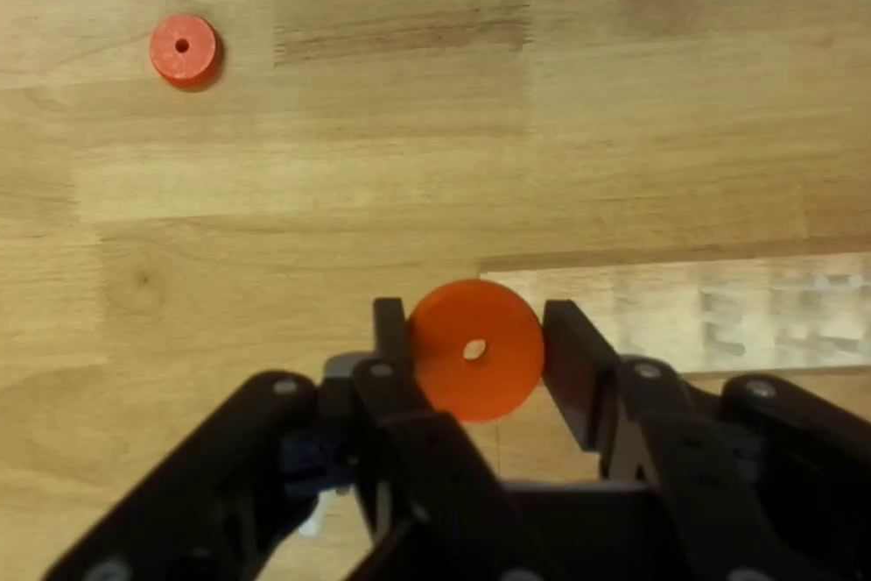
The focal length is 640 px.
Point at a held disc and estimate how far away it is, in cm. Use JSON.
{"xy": [475, 389], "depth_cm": 16.4}
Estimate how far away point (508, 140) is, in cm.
33.2
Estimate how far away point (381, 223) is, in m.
0.334
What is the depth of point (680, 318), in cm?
31.1
